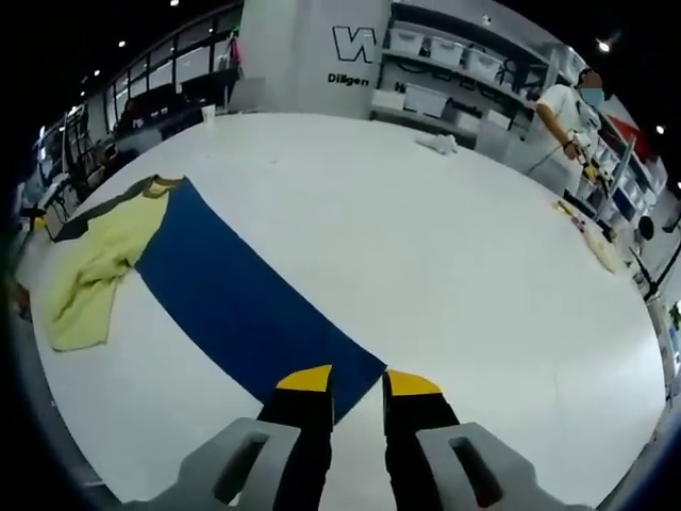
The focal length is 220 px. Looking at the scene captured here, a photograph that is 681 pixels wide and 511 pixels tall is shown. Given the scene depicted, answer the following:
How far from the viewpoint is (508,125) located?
138.4cm

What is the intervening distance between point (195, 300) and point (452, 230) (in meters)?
0.35

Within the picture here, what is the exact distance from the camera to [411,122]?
1.95 metres

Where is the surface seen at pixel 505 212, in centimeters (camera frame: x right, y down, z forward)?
(34.6, -12.2, 41.4)

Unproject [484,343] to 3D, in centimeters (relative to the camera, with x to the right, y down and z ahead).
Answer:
(13.8, 8.0, 19.7)

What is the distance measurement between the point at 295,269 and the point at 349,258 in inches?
2.43

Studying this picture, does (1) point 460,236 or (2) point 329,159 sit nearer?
(1) point 460,236

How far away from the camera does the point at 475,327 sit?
0.684ft

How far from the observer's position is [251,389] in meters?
0.14

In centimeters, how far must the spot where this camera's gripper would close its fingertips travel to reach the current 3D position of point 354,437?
7.1

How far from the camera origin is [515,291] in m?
0.25

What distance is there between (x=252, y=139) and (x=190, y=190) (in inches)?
11.81

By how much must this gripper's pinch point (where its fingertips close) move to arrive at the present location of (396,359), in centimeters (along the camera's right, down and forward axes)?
(2.6, 2.4, 5.2)

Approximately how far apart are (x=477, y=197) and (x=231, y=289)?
490mm

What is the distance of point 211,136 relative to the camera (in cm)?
55.3

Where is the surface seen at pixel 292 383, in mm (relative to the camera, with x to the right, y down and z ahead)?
(-29, 56, 95)

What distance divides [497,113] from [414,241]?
2098mm

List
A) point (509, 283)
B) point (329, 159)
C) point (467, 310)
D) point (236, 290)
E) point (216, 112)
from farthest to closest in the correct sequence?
1. point (216, 112)
2. point (329, 159)
3. point (509, 283)
4. point (467, 310)
5. point (236, 290)

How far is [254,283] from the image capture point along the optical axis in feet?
0.69

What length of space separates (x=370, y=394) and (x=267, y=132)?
712 mm

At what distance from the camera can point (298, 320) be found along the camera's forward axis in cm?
19.1

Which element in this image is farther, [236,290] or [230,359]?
[236,290]

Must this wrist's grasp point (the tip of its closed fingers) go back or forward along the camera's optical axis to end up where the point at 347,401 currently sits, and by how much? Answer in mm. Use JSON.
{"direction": "forward", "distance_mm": 21}

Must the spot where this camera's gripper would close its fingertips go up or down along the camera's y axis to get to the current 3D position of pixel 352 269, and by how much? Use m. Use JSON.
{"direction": "up", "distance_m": 0.051}

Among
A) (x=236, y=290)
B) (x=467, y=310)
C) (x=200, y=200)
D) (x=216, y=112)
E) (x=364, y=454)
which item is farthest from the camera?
(x=216, y=112)

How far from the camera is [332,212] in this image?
0.31 metres

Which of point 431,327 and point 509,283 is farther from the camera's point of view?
point 509,283
